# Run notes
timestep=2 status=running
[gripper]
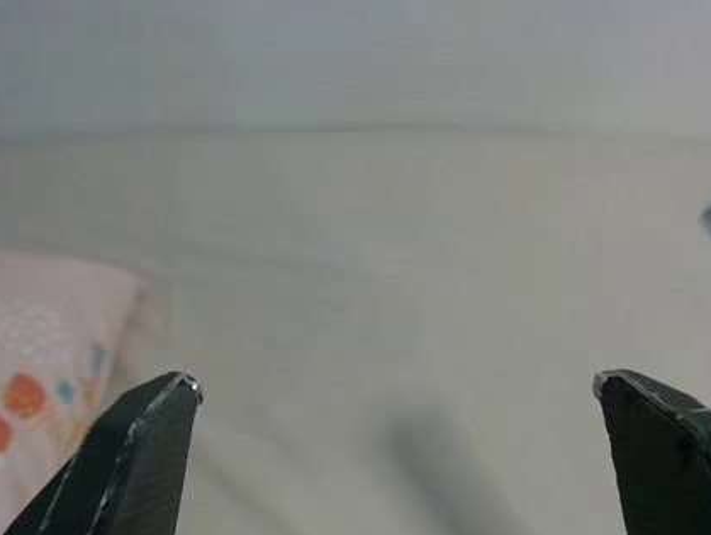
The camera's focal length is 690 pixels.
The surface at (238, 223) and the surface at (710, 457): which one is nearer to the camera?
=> surface at (710, 457)
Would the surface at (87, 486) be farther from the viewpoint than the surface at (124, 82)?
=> No.
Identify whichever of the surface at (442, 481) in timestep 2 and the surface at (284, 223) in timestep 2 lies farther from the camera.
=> surface at (284, 223) in timestep 2
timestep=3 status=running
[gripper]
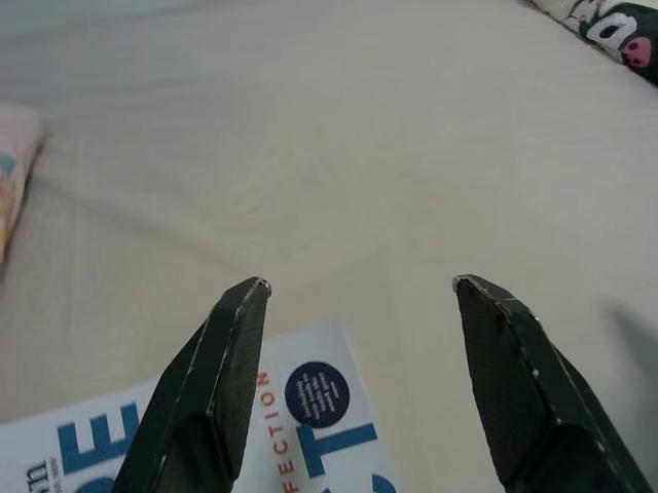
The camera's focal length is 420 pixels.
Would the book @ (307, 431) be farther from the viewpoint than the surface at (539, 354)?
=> Yes.
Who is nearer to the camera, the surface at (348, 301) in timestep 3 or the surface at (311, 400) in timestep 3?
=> surface at (311, 400) in timestep 3
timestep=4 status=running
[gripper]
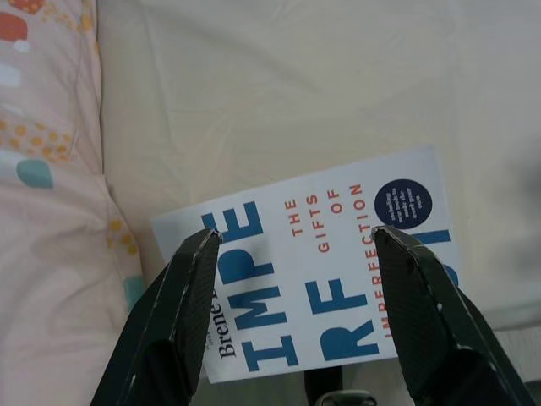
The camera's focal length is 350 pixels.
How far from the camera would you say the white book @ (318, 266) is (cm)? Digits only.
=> 24.8
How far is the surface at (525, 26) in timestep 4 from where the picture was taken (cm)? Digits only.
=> 29.5
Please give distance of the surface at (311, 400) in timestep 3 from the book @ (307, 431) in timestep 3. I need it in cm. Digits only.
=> 1.7
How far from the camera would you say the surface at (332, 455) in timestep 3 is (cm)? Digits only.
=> 22.7
